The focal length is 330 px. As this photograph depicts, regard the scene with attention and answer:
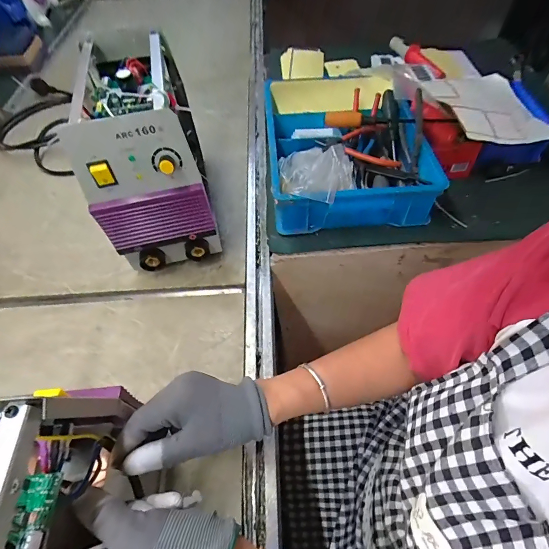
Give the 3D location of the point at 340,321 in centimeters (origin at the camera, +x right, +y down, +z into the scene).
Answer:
(14.3, 10.4, 70.0)

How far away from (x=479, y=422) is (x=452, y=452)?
3.4 cm

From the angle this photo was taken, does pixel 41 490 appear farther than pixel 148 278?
No

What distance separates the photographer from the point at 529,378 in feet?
0.71

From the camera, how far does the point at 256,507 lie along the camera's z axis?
1.198ft

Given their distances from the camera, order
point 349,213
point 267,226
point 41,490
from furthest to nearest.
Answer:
point 267,226
point 349,213
point 41,490

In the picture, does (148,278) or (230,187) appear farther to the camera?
(230,187)

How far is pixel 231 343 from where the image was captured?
0.48 meters

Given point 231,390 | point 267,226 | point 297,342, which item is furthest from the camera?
point 297,342

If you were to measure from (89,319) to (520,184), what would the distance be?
80.9 centimetres

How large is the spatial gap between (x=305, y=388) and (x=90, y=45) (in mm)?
595

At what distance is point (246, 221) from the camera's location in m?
0.64

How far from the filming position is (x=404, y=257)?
1.859 feet

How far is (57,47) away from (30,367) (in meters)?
1.19

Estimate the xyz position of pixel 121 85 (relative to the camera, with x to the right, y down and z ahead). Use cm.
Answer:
(-22.2, -27.3, 52.0)

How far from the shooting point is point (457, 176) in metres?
0.64

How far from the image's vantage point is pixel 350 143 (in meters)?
0.66

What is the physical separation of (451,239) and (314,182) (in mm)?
250

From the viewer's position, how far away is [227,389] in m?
0.33

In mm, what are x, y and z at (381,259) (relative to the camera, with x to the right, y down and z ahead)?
(185, -24, 569)

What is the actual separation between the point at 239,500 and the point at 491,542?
10.35 inches

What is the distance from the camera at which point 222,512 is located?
0.36 m

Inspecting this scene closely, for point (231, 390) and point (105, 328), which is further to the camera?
point (105, 328)
